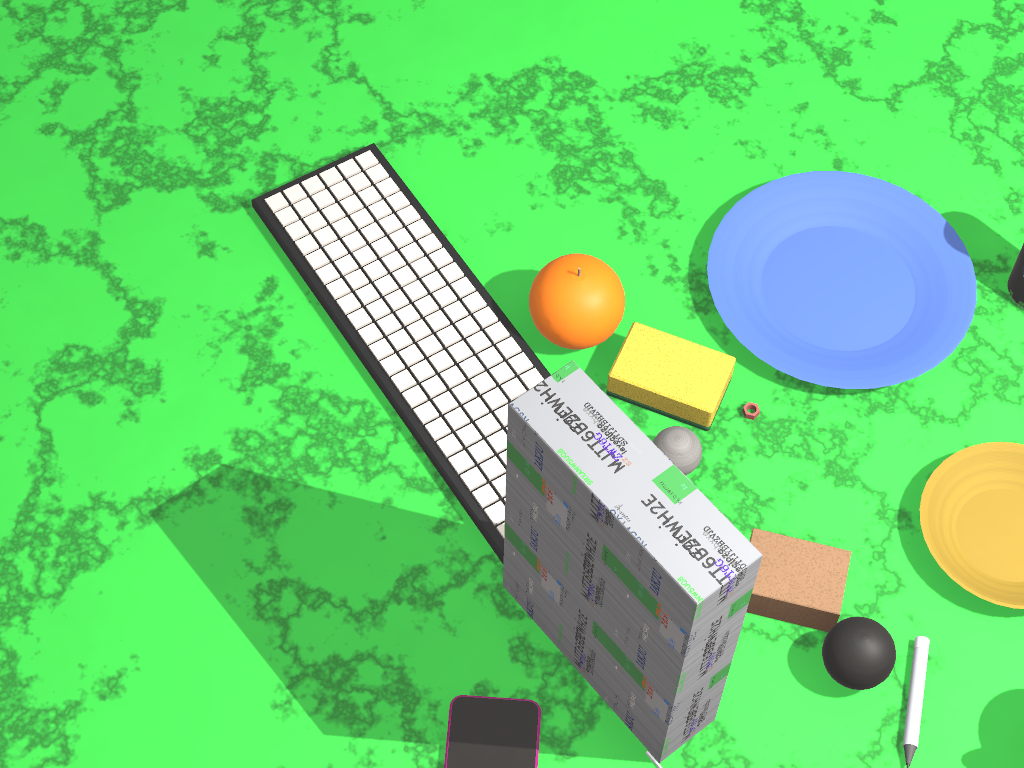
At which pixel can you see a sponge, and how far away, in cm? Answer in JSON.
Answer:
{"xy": [670, 376], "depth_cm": 154.4}

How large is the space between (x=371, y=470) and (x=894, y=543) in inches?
17.31

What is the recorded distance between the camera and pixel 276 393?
1.57m

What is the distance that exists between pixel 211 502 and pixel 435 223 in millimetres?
337

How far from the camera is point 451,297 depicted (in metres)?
1.60

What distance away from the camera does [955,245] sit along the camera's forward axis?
1.64m

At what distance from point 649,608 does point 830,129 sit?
26.75 inches

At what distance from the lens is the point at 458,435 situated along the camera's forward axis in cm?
152.8

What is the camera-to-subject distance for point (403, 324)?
1.59 m

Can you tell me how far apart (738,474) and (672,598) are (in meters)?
0.36

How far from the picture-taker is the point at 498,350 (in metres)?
1.58

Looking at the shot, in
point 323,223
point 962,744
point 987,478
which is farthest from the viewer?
point 323,223

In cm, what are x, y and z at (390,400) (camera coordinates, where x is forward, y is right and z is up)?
(155.6, -10.4, -1.4)

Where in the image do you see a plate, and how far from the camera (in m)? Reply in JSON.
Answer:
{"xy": [842, 279], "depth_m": 1.638}

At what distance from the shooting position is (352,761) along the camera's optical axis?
1.39 metres

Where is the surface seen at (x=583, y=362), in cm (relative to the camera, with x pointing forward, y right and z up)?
(159.0, 6.3, 1.9)

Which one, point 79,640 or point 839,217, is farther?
point 839,217

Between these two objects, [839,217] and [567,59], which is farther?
[567,59]

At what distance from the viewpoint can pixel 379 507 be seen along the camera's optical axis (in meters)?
1.51
